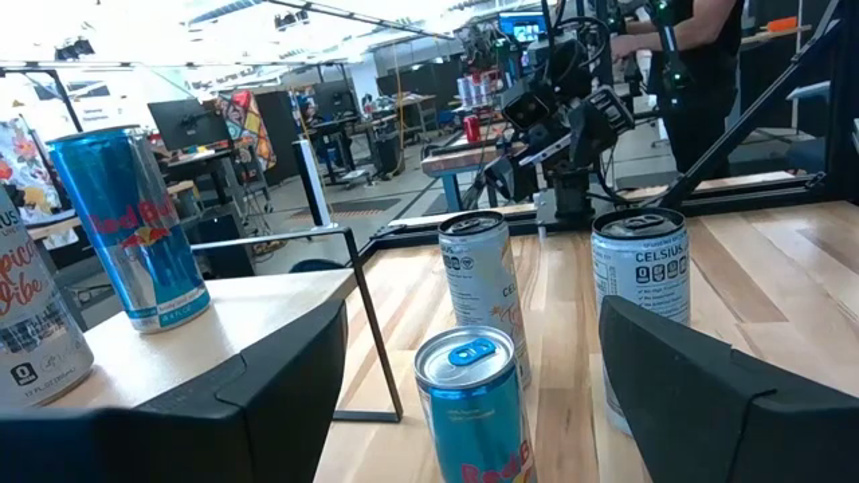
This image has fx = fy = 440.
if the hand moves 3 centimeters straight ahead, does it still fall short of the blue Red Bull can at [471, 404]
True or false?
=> True
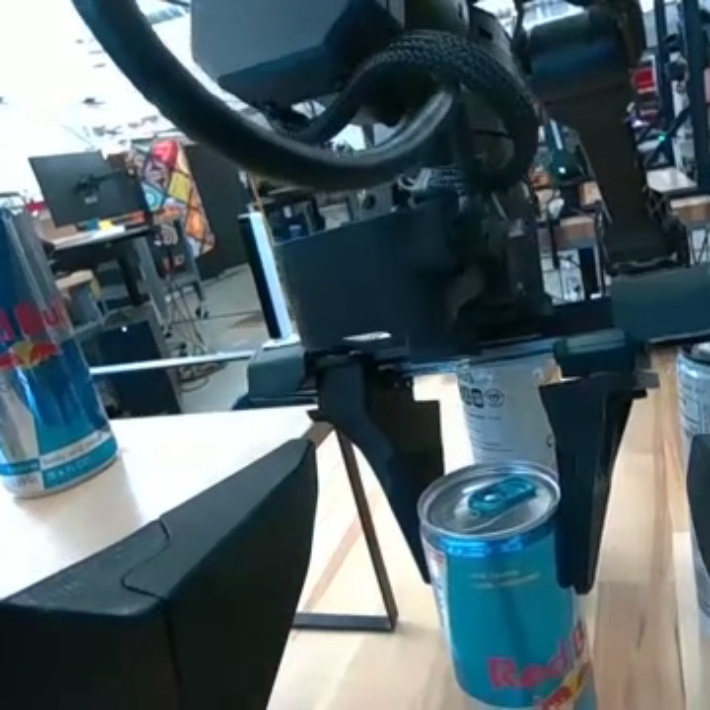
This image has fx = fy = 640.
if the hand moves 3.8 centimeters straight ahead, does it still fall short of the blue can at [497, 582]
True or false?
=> True
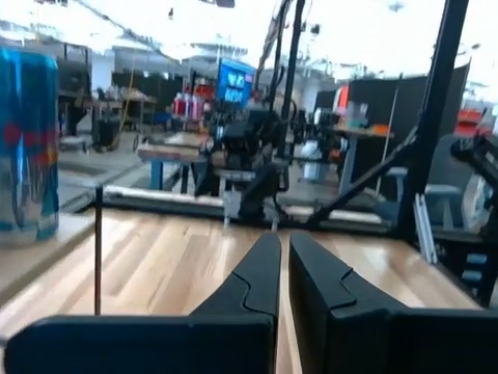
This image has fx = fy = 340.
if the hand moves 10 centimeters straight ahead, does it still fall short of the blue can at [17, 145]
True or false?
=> True
